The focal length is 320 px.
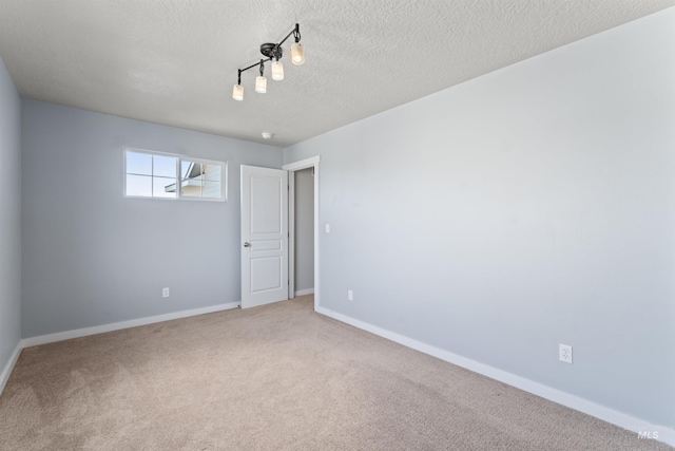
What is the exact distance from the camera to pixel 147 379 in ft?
8.43

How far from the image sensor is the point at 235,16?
192cm

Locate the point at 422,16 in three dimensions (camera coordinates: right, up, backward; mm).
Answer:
(513, 1262, -1923)

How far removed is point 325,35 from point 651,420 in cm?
312

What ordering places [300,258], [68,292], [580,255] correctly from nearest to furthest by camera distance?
[580,255] → [68,292] → [300,258]

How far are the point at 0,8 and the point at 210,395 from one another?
9.02ft

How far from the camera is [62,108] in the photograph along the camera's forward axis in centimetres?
344

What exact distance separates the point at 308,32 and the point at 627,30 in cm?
200

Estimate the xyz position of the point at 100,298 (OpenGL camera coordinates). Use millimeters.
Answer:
(-2720, -836, -3656)

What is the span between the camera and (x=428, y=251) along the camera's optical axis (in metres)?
3.10

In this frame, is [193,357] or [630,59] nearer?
[630,59]

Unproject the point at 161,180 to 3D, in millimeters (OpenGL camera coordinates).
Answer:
(-2280, 589, -4133)

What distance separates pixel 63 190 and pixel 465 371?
14.5 ft

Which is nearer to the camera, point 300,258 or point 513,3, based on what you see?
point 513,3

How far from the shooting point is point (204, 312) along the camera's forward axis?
4.42 meters

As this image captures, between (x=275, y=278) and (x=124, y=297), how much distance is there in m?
1.98

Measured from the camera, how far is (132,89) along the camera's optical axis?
2967 mm

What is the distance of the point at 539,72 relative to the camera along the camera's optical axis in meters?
2.36

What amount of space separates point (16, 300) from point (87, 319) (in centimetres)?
70

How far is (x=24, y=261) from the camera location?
3246 millimetres

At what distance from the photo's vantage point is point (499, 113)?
2590 mm

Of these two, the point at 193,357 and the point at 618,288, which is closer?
the point at 618,288

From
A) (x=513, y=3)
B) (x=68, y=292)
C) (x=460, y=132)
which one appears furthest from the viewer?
(x=68, y=292)
